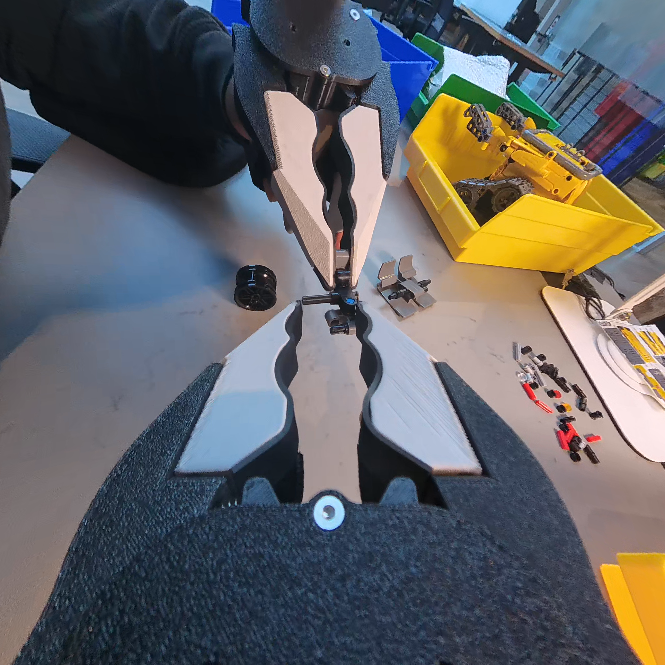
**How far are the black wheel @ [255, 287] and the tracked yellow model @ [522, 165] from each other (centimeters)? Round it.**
Measured in 3D, the distance from the black wheel @ [255, 287] to the tracked yellow model @ [522, 165] is 37 centimeters.

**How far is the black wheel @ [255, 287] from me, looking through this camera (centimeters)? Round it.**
The z-distance from the camera to the black wheel @ [255, 287] is 20 centimeters.

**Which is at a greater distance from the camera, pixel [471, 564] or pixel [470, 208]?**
Between pixel [471, 564] and pixel [470, 208], the one lying at greater depth is pixel [470, 208].

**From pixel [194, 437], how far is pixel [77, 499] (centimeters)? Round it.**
Measured in 3D, the distance from pixel [194, 437] to pixel [77, 499] is 12 centimeters.

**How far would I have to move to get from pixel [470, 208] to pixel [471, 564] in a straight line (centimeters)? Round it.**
The 3D distance between pixel [470, 208] and pixel [471, 564] comes to 44 centimeters.

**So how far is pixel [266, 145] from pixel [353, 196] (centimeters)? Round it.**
distance from pixel [266, 145] to pixel [353, 196] is roughly 5 centimeters

